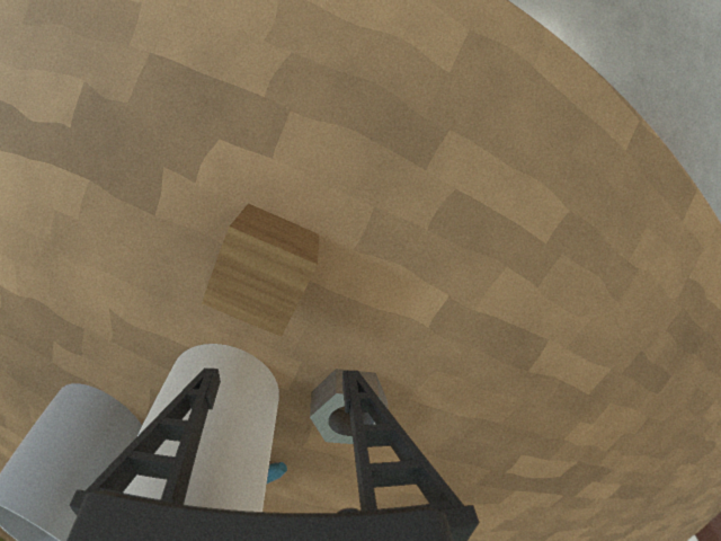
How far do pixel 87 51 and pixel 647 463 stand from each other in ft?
1.912

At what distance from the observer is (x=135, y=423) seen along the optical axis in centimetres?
20.5

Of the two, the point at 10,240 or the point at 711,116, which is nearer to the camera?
the point at 10,240

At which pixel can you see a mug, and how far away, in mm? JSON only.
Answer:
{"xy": [225, 432], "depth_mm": 139}

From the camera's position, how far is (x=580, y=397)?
0.230 m

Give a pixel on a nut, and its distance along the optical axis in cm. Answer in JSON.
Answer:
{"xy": [334, 399], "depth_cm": 18.2}

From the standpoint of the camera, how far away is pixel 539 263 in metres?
0.183

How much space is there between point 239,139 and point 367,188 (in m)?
0.060

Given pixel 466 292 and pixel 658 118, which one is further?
pixel 658 118

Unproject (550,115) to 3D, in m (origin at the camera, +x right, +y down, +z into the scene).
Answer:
(0.091, -0.072, 0.152)

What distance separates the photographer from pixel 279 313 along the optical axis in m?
0.143

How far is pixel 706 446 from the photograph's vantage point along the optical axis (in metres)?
0.325

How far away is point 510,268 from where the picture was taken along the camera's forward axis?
183 mm

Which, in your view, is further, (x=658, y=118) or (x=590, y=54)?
(x=658, y=118)

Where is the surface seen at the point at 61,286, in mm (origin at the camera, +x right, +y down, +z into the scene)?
(-170, 9, 166)

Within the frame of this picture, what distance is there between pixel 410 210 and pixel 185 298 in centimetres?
11.9

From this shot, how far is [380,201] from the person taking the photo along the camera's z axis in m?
0.164

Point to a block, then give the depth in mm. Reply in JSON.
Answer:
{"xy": [263, 269], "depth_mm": 135}

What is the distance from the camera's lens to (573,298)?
194 millimetres

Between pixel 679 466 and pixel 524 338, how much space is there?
42.4 centimetres
